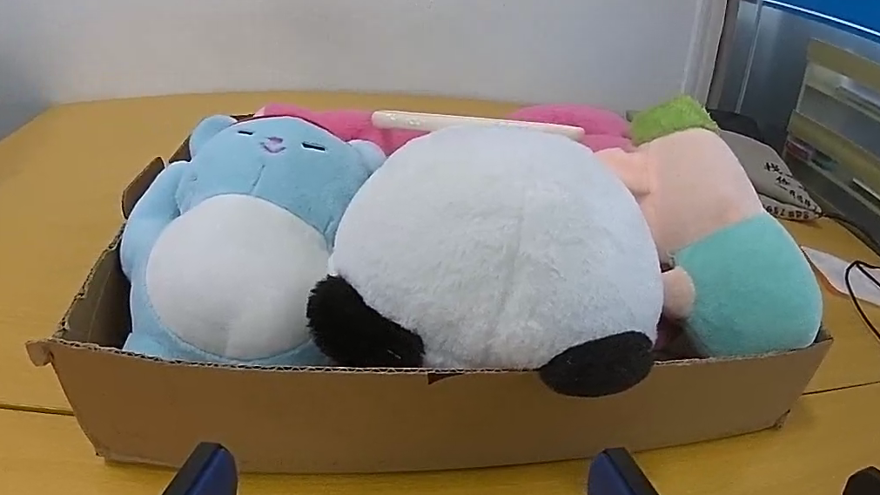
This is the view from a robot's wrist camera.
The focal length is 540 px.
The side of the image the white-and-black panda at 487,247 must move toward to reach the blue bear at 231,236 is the left.
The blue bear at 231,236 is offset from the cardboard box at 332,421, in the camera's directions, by 5 centimetres left, 8 centimetres up and 2 centimetres forward.
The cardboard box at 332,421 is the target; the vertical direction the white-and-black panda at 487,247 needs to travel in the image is down.
